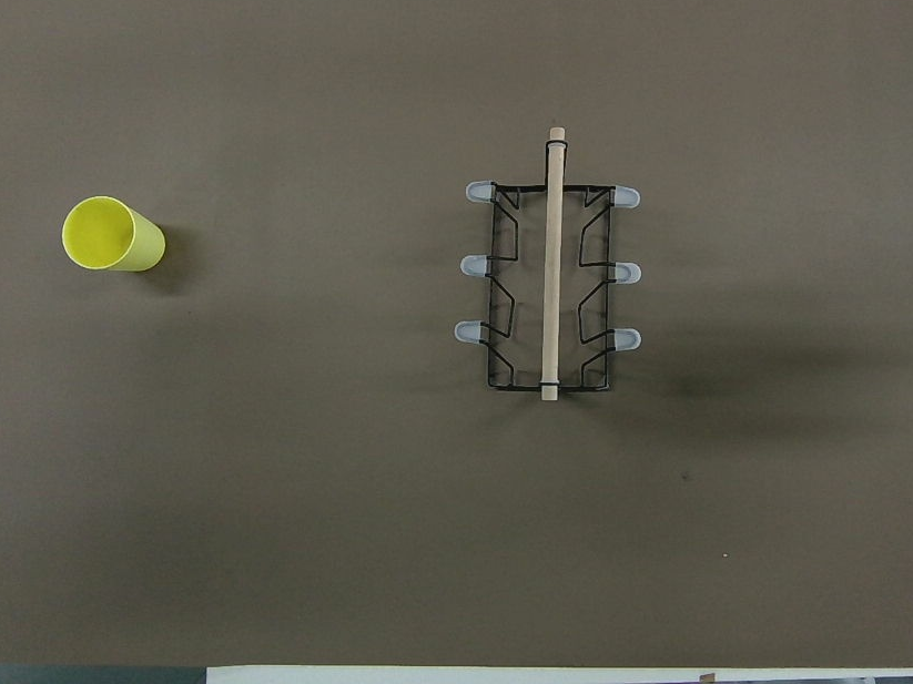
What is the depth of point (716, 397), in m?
0.84
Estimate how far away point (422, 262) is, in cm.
85.8
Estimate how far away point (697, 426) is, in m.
0.84
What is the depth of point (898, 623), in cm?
81.4
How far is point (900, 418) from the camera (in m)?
0.84
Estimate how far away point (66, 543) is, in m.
0.82
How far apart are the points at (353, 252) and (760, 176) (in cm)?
47.5
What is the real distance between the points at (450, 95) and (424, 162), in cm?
8.5
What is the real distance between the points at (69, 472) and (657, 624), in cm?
66.0
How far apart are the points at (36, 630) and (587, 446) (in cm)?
62.1
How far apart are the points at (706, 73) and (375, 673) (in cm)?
76.0
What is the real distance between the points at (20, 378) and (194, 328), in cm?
19.9
